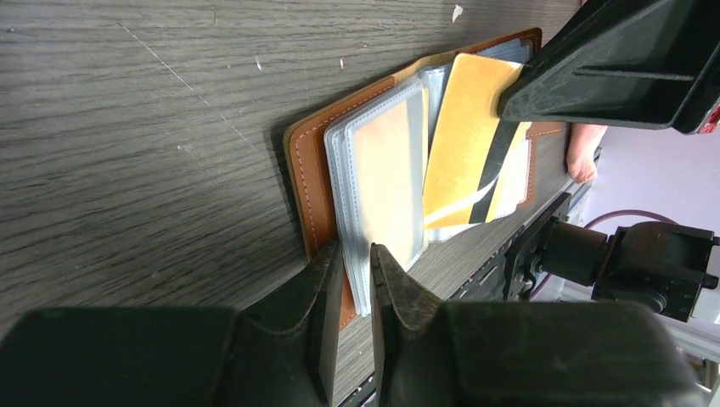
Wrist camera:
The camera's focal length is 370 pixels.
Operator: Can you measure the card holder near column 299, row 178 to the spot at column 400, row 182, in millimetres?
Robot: about 54 millimetres
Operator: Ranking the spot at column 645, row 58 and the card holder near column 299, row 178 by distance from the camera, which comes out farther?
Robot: the spot at column 645, row 58
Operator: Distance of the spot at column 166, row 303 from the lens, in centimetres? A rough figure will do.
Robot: about 11 centimetres
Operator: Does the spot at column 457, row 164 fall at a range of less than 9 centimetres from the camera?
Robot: no
